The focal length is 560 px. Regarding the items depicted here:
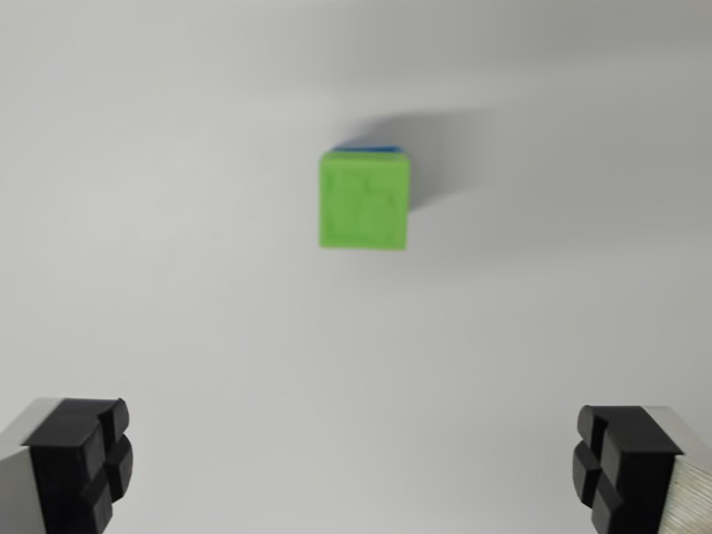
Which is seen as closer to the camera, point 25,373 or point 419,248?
point 419,248

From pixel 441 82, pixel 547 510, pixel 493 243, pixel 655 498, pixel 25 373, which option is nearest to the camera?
pixel 655 498

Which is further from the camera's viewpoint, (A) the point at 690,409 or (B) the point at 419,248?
(A) the point at 690,409

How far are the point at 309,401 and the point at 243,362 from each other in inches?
2.65

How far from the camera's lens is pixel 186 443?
0.507 metres

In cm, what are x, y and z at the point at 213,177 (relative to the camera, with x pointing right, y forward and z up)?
(-11.8, 43.9, 7.1)

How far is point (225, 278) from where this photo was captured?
46.2cm

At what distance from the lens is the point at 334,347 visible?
47.9 cm

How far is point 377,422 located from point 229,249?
0.198m

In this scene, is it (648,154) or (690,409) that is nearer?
(648,154)

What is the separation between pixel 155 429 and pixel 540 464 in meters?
0.346

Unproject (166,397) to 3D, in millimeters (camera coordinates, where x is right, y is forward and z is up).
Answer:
(-173, 494, -113)

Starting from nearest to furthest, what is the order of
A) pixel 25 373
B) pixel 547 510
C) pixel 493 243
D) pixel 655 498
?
pixel 655 498, pixel 493 243, pixel 25 373, pixel 547 510

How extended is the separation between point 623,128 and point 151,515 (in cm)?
52.7

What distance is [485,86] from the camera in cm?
41.7

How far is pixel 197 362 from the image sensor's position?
0.484 m

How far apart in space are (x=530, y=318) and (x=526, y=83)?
186 mm

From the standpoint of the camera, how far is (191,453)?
510 millimetres

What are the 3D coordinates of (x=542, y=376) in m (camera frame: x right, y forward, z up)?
(0.152, 0.485, -0.093)

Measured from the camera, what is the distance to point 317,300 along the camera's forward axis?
0.466m

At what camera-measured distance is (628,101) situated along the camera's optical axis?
419 mm

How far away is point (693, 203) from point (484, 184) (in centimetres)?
16.3

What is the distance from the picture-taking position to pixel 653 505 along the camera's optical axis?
9.0cm
